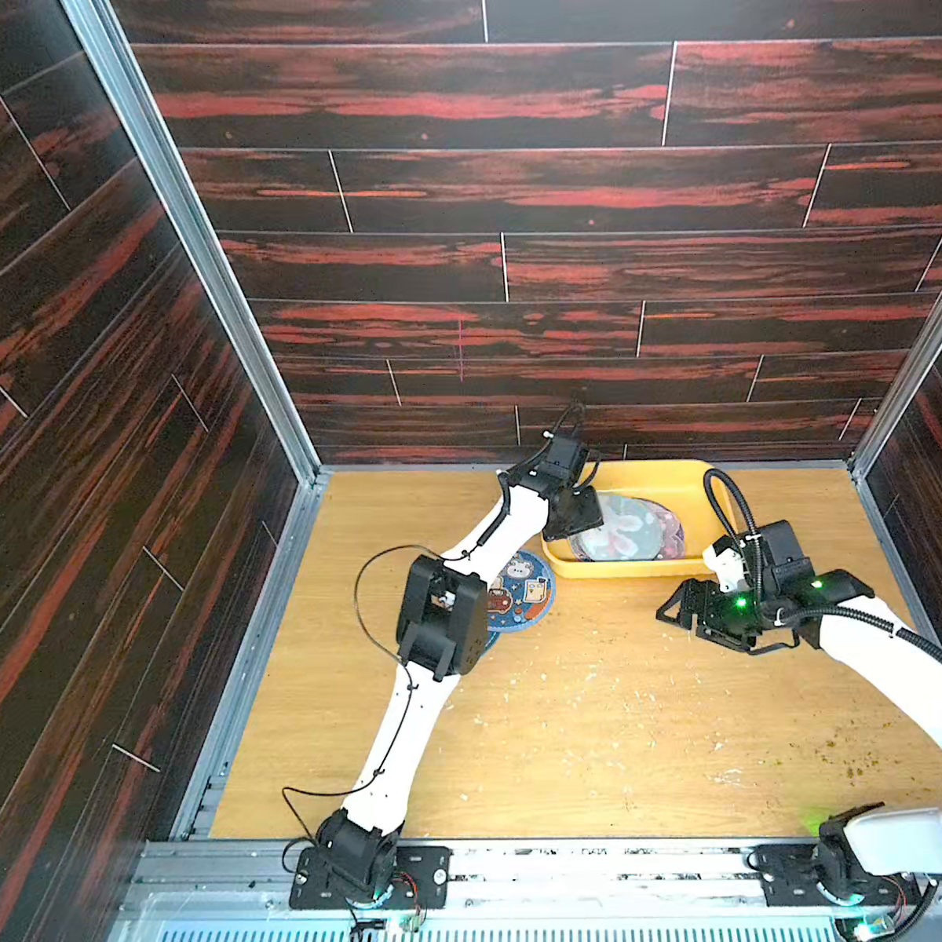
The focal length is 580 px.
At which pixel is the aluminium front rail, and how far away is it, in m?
(242, 891), 0.739 m
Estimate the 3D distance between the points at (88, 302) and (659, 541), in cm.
88.6
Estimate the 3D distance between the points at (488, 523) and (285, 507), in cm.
67.0
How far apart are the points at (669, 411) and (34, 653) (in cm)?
99.4
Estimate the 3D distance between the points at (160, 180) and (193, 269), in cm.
12.4
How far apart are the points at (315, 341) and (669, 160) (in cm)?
64.3
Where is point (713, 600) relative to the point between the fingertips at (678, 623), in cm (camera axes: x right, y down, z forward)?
2.6, -4.7, -9.2
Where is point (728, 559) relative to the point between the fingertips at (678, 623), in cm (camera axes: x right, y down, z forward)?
5.8, -9.8, -5.3
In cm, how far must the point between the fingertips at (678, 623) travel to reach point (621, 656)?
14.8
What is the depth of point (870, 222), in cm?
85.8
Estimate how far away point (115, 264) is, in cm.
72.4
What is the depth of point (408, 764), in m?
0.672
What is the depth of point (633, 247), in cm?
87.2
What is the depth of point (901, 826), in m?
0.566
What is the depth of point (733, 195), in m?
0.819
